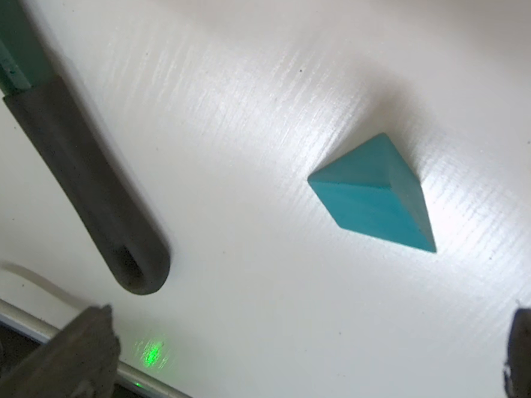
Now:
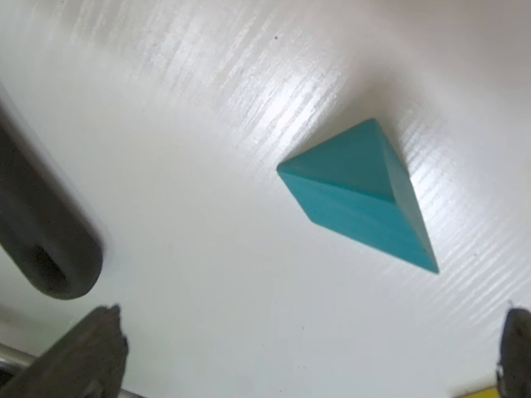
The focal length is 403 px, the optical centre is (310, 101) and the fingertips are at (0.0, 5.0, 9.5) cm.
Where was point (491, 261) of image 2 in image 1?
[502, 263]
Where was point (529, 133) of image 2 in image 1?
[522, 139]
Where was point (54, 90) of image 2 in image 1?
[139, 121]
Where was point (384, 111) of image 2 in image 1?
[393, 125]
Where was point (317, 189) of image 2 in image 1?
[340, 192]
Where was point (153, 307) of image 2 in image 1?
[210, 310]
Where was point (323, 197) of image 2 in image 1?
[344, 198]
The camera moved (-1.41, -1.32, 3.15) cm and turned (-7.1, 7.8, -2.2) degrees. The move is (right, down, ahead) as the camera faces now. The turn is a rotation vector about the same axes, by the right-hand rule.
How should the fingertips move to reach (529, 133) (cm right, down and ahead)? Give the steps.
Same point in image 1: (522, 139)
Lens distortion: small
Without the rotation = (522, 139) rotated by (7.1, -7.8, 2.2) degrees = (455, 95)
Parallax in x = 455 - 529 = -74 px
Pixels from centre = 455 - 310 = 145 px
Depth = (focal length · move right - pixels from centre · move ahead) / parallax = (403 · (-1.41) - 145 · 3.15) / (-74) = (-568.23 - 456.75) / (-74) = -1024.98 / (-74) = 13.9 cm
Right of the camera = (x - centre x) · depth / focal length = (529 - 310) · 13.9 / 403 = 7.6 cm
Down from the camera = (y - centre y) · depth / focal length = (133 - 101) · 13.9 / 403 = 1.1 cm
From the fingertips = (right, down, depth) - fingertips = (7.6, 1.1, 13.9) - (0.0, 5.0, 9.5) = (7.6, -3.9, 4.4) cm
Would closing now pinch that exact spot? no
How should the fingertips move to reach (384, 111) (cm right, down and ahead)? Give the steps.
Same point in image 1: (393, 125)
Lens distortion: small
Without the rotation = (393, 125) rotated by (7.1, -7.8, 2.2) degrees = (337, 77)
Parallax in x = 337 - 384 = -47 px
Pixels from centre = 337 - 310 = 27 px
Depth = (focal length · move right - pixels from centre · move ahead) / parallax = (403 · (-1.41) - 27 · 3.15) / (-47) = (-568.23 - 85.05) / (-47) = -653.28 / (-47) = 13.9 cm
Right of the camera = (x - centre x) · depth / focal length = (384 - 310) · 13.9 / 403 = 2.6 cm
Down from the camera = (y - centre y) · depth / focal length = (111 - 101) · 13.9 / 403 = 0.3 cm
From the fingertips = (right, down, depth) - fingertips = (2.6, 0.3, 13.9) - (0.0, 5.0, 9.5) = (2.6, -4.7, 4.4) cm
Would closing now pinch that exact spot? no
